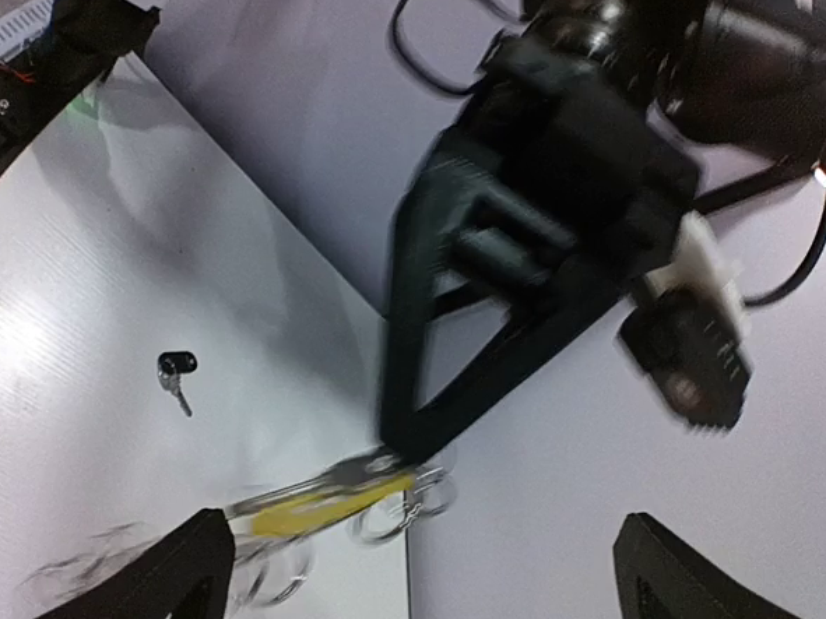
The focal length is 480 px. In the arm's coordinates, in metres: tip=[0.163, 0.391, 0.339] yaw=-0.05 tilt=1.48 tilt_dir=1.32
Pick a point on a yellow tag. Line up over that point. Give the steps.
Yellow tag: pixel (308, 513)
Spot straight below the gripper: left of the picture
Offset right in the picture: about 0.000 m
Offset up in the picture: about 0.014 m
Picture right, in the arm's axes = (cos(yaw), sin(yaw)) = (cos(-0.05), sin(-0.05)) = (0.999, -0.050)
Picture up, in the arm's axes = (-sin(yaw), cos(yaw)) = (0.050, 0.999)
Move = offset right * picture right + offset up * picture up = 0.000 * (0.999, -0.050) + 0.014 * (0.050, 0.999) = (0.001, 0.014) m
New position = tip + move = (0.163, 0.391) + (0.001, 0.014) = (0.164, 0.405) m
Distance to move = sqrt(0.001^2 + 0.014^2) = 0.014 m
Lined up before the move (within 0.02 m)? 0.014 < 0.02, so yes
